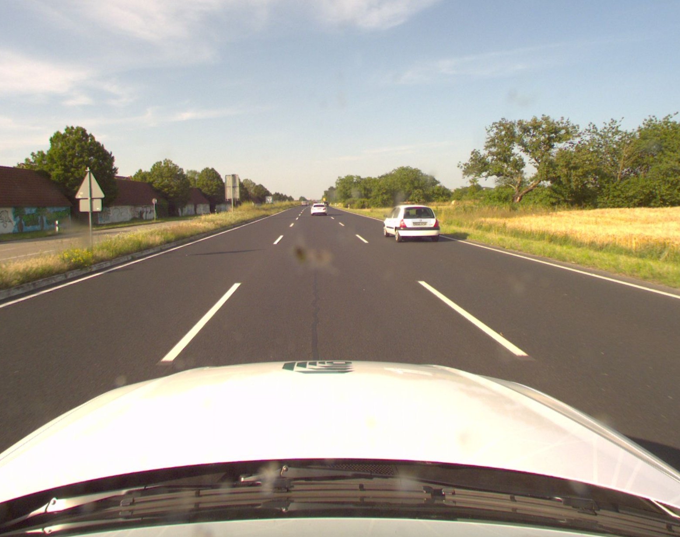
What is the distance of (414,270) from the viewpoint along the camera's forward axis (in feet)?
31.8

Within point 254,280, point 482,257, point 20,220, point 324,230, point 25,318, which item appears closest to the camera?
point 25,318

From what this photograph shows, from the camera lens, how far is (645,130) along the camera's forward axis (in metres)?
33.8

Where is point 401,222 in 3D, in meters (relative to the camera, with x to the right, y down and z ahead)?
(2.18, -1.70, 15.51)

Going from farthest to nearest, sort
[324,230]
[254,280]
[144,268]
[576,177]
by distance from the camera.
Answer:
1. [576,177]
2. [324,230]
3. [144,268]
4. [254,280]

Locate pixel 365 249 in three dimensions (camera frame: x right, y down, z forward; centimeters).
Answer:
(78, -66, 1407)

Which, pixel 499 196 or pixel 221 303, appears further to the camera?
pixel 499 196

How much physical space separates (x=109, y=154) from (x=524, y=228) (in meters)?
48.0

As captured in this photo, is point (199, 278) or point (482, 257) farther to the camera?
point (482, 257)

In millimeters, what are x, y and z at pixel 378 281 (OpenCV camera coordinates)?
(694, 215, 8359)

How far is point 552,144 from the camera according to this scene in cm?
3581

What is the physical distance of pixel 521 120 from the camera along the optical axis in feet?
117

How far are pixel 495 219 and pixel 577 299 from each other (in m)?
21.8

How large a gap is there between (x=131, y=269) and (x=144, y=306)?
420cm

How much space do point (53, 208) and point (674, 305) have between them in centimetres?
5125

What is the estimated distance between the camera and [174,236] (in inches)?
626

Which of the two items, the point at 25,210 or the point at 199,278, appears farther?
the point at 25,210

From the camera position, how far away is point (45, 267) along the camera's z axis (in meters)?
8.45

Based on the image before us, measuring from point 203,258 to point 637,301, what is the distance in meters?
10.1

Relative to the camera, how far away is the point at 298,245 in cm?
1552

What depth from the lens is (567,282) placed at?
8.34 metres

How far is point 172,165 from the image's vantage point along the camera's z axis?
75.5 meters

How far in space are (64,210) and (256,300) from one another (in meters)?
48.6
